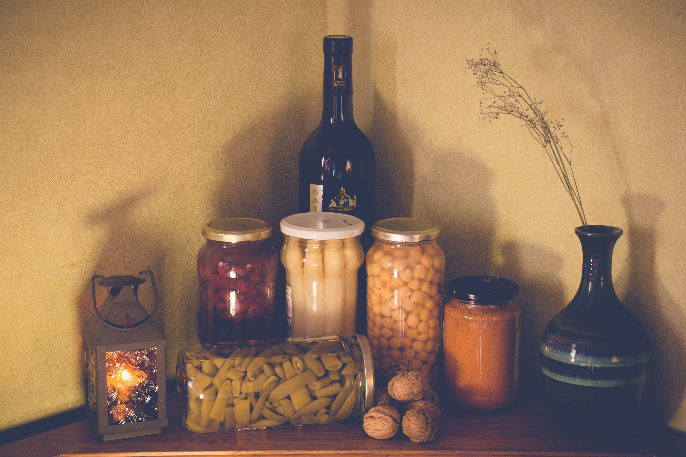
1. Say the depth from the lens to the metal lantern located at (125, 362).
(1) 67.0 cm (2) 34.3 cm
1
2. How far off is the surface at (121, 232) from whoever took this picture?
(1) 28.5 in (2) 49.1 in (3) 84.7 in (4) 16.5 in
1
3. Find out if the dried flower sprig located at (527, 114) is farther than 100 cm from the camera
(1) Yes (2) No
2
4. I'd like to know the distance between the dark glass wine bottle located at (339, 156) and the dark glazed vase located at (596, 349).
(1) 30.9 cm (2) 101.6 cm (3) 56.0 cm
1
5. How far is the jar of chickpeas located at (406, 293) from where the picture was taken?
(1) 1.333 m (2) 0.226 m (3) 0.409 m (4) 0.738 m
4
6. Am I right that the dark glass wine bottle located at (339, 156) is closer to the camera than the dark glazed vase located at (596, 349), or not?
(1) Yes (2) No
2
